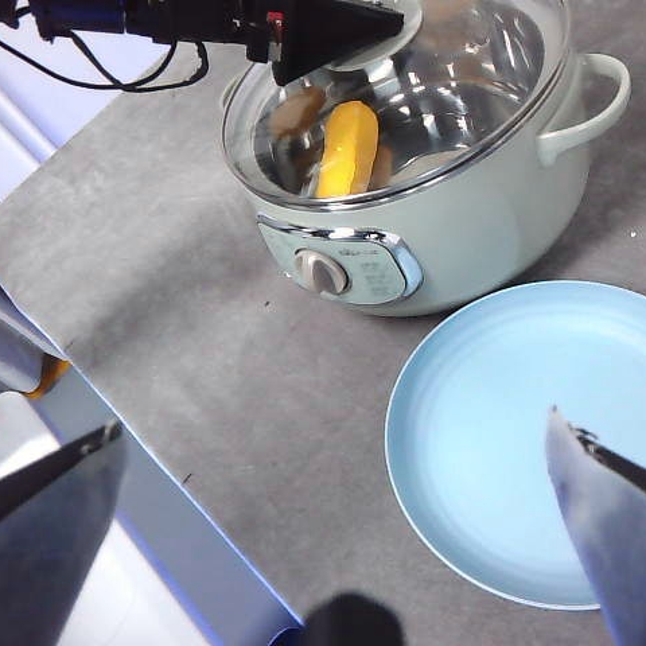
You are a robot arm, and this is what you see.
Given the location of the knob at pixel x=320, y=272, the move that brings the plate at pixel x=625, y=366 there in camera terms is 18.8 centimetres to the left, 6.0 centimetres up and 2.4 centimetres forward.
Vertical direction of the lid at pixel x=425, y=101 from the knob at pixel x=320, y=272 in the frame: up
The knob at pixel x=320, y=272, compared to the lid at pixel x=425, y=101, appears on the left side in the image.
